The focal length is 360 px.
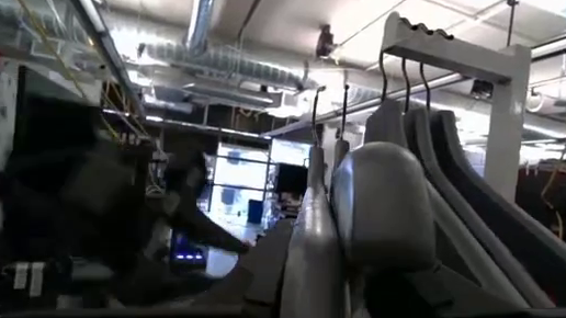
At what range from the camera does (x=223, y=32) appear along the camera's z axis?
3.94 metres

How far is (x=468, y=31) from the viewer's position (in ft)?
10.88

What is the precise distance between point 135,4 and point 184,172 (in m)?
3.85

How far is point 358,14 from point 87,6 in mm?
2242

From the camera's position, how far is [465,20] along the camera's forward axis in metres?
3.17

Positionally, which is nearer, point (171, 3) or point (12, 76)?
point (12, 76)

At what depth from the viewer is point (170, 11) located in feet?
11.87

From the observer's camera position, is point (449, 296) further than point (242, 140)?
No

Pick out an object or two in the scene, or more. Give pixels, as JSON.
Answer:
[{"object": "rack", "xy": [457, 50]}]

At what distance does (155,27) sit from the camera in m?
3.77

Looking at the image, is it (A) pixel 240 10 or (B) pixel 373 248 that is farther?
(A) pixel 240 10

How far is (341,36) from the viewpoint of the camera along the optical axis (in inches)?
147.05

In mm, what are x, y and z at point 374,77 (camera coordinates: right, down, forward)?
(1073, -950, 4107)

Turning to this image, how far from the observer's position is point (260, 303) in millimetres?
57

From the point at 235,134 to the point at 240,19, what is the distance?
1679 mm

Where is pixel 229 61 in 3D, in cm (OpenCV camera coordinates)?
(-58.7, -108.0, 400.2)

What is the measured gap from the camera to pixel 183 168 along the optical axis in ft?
1.09
